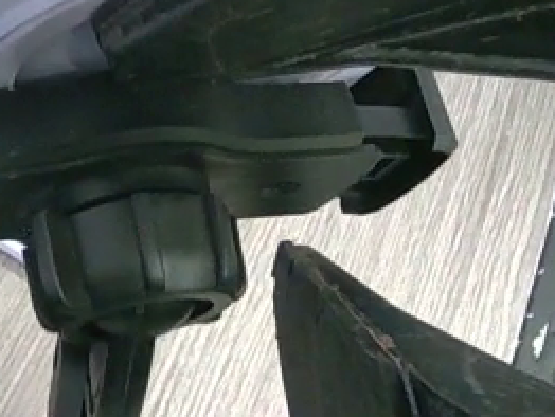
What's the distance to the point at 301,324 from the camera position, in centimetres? About 12.6 cm.
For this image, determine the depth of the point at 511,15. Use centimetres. About 9.1 cm.
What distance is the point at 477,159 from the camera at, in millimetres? About 402 mm.
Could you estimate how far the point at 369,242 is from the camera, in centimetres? About 36.6 cm.
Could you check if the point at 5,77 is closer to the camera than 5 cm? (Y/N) N.
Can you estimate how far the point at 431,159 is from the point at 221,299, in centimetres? About 4.4 cm.
